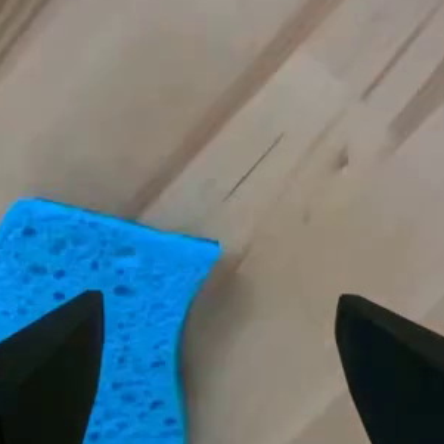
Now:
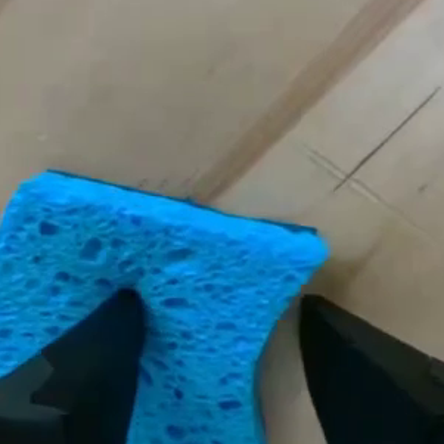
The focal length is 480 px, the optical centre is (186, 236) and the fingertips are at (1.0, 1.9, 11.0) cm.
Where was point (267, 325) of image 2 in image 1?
[184, 303]
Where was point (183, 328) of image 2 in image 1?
[129, 309]
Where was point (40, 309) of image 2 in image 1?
[16, 292]
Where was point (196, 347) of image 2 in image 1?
[137, 323]
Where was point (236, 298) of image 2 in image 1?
[164, 284]
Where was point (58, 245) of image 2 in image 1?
[34, 243]
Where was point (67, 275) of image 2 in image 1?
[38, 267]
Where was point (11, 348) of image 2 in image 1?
out of view
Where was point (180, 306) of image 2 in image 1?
[126, 291]
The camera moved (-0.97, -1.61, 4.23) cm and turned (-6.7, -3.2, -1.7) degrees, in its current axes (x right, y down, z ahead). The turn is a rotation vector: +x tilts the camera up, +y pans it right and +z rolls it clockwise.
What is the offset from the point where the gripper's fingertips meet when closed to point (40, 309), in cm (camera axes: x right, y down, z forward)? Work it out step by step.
In image 1: (16, 292)
Lens distortion: small
With the camera's turn undone = (16, 292) rotated by (6.7, 3.2, 1.7) degrees = (46, 231)
Disparity in y = 231 - 309 = -78 px
Pixels from centre = 231 - 236 = -5 px
Depth = (focal length * move down - pixels from centre * move ahead) / disparity = (480 * (-1.61) - (-5) * 4.23) / (-78) = (-772.8 - (-21.15)) / (-78) = -751.65 / (-78) = 9.6 cm
Right of the camera = (x - centre x) * depth / focal length = (40 - 186) * 9.6 / 480 = -2.9 cm
Down from the camera = (y - centre y) * depth / focal length = (309 - 236) * 9.6 / 480 = 1.5 cm
From the fingertips = (right, down, depth) - fingertips = (-2.9, 1.5, 9.6) - (1.0, 1.9, 11.0) = (-3.9, -0.4, -1.4) cm
Is that point where the fingertips would close? maybe
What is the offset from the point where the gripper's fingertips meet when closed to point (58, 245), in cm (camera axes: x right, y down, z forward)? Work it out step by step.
In image 1: (34, 243)
Lens distortion: small
With the camera's turn undone = (34, 243) rotated by (6.7, 3.2, 1.7) degrees = (63, 183)
Disparity in y = 183 - 245 = -62 px
Pixels from centre = 183 - 236 = -53 px
Depth = (focal length * move down - pixels from centre * move ahead) / disparity = (480 * (-1.61) - (-53) * 4.23) / (-62) = (-772.8 - (-224.19)) / (-62) = -548.61 / (-62) = 8.8 cm
Right of the camera = (x - centre x) * depth / focal length = (58 - 186) * 8.8 / 480 = -2.3 cm
Down from the camera = (y - centre y) * depth / focal length = (245 - 236) * 8.8 / 480 = 0.2 cm
From the fingertips = (right, down, depth) - fingertips = (-2.3, 0.2, 8.8) - (1.0, 1.9, 11.0) = (-3.3, -1.7, -2.2) cm
Is that point where the fingertips would close? no
